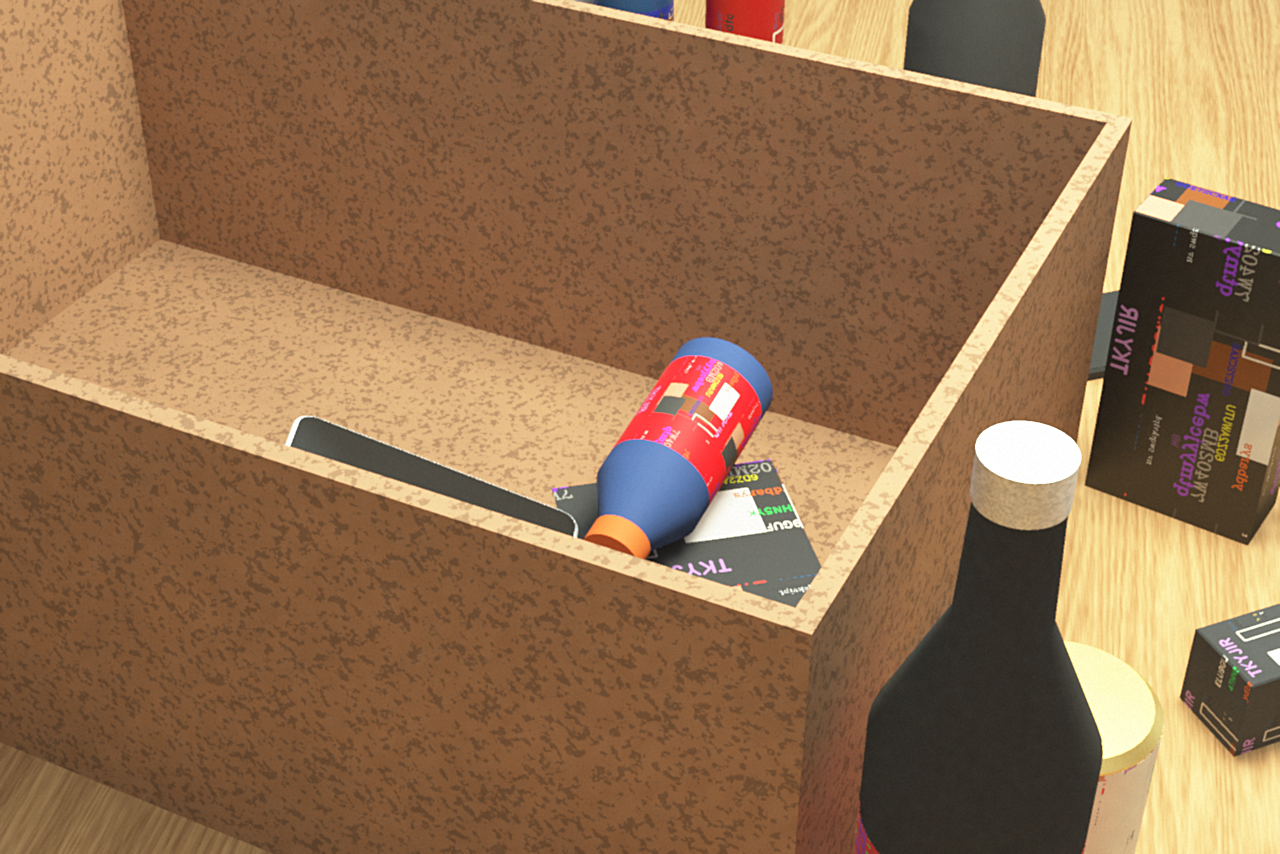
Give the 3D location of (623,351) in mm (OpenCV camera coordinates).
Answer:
(-9, -43, 1118)

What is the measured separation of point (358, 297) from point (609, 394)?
0.18 m

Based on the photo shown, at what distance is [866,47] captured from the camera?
4.870 feet

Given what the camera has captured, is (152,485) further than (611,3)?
No

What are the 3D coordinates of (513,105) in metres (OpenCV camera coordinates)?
(-0.069, -0.174, 1.059)

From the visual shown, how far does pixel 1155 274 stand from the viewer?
3.136 ft

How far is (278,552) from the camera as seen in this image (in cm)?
72.2

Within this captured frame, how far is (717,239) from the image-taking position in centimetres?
104.6

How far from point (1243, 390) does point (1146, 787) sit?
0.28 meters

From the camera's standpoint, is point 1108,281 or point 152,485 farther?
point 1108,281

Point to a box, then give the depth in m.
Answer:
[1195,364], 0.968 m

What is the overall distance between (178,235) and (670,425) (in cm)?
43.5

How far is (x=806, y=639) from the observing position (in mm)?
624

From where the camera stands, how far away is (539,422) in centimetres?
108.4

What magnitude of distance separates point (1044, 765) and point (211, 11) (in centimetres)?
72.4

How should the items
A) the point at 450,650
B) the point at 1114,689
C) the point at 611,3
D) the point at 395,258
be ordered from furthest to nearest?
1. the point at 611,3
2. the point at 395,258
3. the point at 1114,689
4. the point at 450,650

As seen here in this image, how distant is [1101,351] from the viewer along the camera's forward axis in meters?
1.14

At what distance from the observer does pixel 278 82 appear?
1126mm
